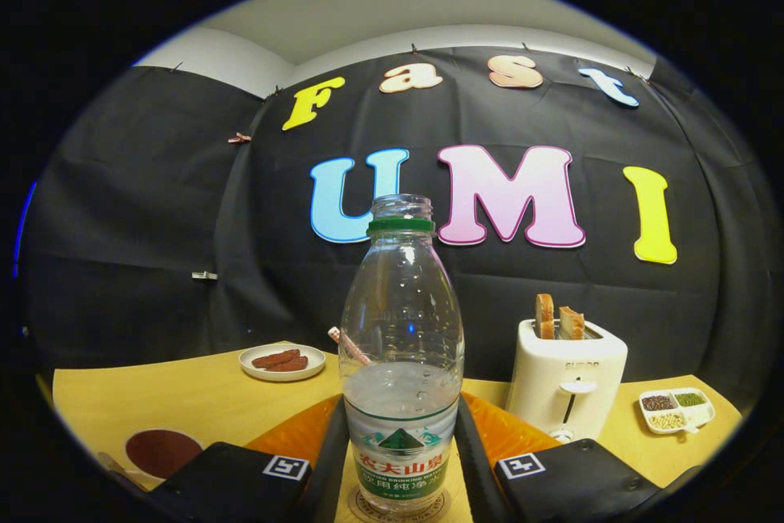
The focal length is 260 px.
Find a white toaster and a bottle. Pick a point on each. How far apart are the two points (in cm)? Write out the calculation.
White toaster: pixel (568, 371), depth ~ 18.9 cm
Bottle: pixel (402, 339), depth ~ 10.0 cm
Gap across the image ~ 15.6 cm
Depth gap = 18.9 - 10.0 = 8.9 cm
Distance = sqrt(gap across the image**2 + depth gap**2) = sqrt(15.6**2 + 8.9**2) = 18.0 cm
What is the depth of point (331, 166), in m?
0.703
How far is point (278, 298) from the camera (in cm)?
80.4
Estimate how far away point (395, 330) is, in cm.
10.1
